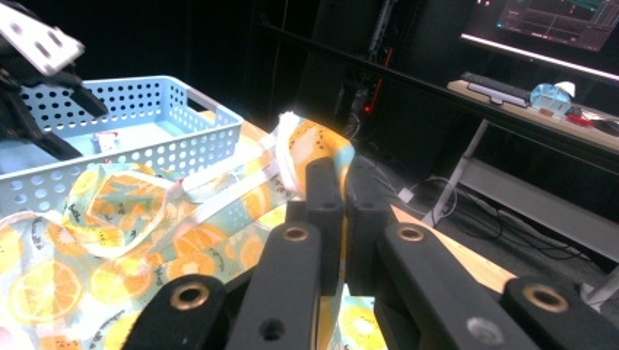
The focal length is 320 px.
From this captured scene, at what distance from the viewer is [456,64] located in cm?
173.7

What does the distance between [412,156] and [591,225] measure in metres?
0.86

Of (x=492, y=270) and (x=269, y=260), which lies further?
(x=492, y=270)

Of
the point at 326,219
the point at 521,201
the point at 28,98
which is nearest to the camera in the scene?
the point at 326,219

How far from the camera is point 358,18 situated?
158.2 centimetres

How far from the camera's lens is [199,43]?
52.87 inches

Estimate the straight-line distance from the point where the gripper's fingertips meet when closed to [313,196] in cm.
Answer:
3.0

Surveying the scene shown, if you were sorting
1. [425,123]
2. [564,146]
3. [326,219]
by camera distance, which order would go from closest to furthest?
[326,219]
[564,146]
[425,123]

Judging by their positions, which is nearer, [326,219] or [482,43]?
[326,219]

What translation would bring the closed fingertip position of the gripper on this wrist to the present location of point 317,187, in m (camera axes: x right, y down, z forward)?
(-0.006, -0.003, -0.024)

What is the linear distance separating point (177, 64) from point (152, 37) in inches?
5.74

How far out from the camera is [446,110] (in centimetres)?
163.9

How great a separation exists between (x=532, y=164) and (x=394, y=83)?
83.7 cm

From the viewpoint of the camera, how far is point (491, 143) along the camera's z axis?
1497 millimetres

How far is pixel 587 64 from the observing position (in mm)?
1194

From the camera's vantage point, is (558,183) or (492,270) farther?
(558,183)

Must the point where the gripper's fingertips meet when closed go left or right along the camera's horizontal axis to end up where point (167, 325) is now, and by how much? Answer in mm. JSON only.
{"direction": "left", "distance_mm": 31}

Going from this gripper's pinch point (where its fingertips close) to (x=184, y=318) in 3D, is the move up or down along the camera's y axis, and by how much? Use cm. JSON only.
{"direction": "down", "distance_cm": 1.7}

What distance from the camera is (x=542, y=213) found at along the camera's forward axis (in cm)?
146.9

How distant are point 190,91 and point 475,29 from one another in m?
1.35

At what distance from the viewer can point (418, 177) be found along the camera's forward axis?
1.86m

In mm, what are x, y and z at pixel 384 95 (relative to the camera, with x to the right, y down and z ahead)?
(481, -503, 2012)

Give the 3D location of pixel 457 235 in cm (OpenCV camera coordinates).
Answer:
(77.2, 31.6, 164.2)

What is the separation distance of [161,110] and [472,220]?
175.2 cm

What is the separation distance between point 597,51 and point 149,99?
4.976ft

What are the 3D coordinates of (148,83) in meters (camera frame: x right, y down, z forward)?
(-0.268, -0.152, 0.527)

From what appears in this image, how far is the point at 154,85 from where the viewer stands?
0.54 metres
